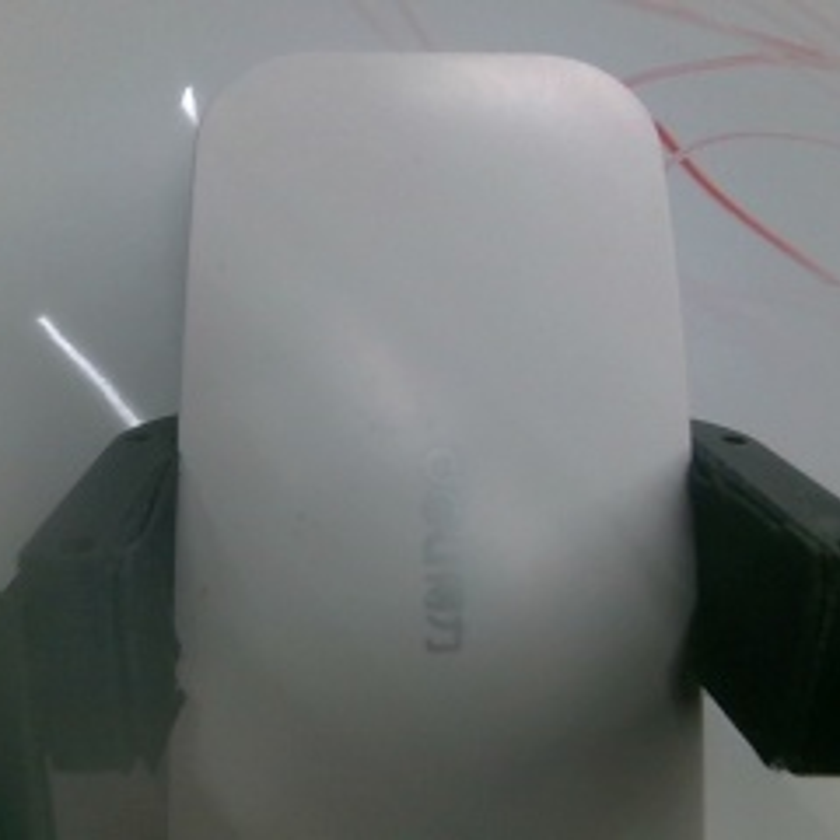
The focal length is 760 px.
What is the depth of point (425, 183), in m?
0.092
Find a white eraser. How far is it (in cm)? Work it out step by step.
Pixel: (435, 537)
Endpoints: (183, 448), (687, 448)
Apparent size = 687 − 183 = 504 px
Actual size ≈ 5.9 cm
Distance from the camera = focal length × actual size ÷ apparent size = 760 × 5.9 ÷ 504 = 8.9 cm
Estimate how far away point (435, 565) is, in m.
0.085
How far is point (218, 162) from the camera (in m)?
0.094
